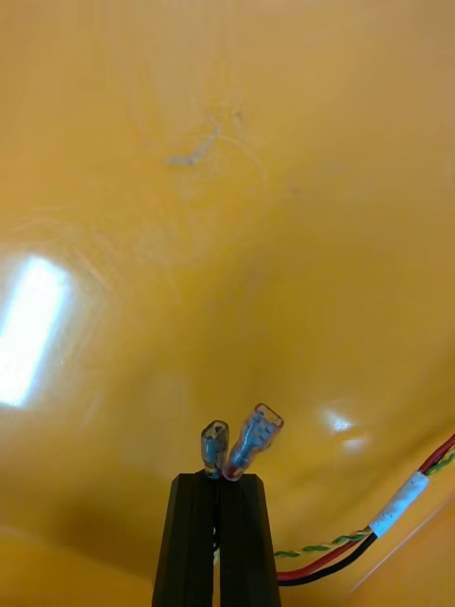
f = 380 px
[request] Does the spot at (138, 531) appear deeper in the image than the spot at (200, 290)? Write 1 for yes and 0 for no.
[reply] 1
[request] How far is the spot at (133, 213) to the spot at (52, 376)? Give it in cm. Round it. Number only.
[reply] 6
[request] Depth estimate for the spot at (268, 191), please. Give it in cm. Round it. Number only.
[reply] 10
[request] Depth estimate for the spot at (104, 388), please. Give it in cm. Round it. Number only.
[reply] 12
